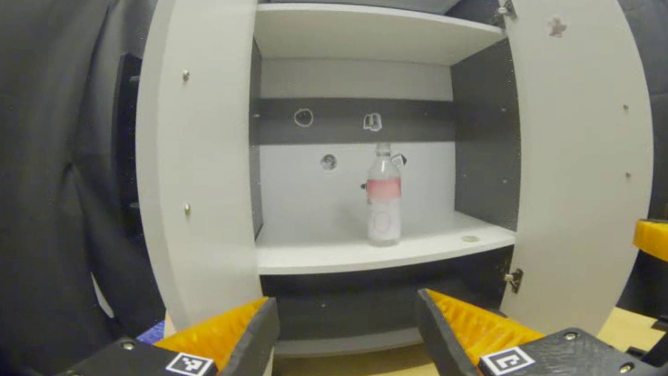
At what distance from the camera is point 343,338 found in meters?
0.50

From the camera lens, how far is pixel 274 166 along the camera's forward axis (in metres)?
0.68

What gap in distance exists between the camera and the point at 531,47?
0.37 metres

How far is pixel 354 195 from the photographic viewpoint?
2.350 ft

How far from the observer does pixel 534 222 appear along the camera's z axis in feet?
1.43

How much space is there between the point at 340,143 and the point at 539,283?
1.843ft

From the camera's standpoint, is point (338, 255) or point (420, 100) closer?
point (338, 255)

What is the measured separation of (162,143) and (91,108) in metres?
1.02

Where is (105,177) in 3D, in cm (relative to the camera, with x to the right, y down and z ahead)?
(-77.0, -1.0, 76.0)

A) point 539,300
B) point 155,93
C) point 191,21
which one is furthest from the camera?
point 539,300

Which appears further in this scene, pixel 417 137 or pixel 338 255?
pixel 417 137

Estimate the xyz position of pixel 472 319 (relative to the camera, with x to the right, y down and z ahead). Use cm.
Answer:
(6.6, 7.5, 11.8)

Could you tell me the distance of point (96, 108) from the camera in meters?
0.74

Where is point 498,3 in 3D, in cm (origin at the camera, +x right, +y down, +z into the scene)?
(35.0, -42.6, 41.5)

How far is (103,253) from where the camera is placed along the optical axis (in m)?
0.76

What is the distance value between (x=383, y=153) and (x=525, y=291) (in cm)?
41.9

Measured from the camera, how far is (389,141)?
2.319 feet

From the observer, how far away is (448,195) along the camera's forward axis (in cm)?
75.8

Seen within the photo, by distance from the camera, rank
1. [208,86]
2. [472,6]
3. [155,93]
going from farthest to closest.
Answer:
[472,6], [208,86], [155,93]

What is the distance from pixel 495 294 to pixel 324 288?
413 mm

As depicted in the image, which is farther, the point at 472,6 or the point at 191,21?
the point at 472,6

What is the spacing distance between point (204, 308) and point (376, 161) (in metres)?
0.41

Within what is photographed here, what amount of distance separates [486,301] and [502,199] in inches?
10.73
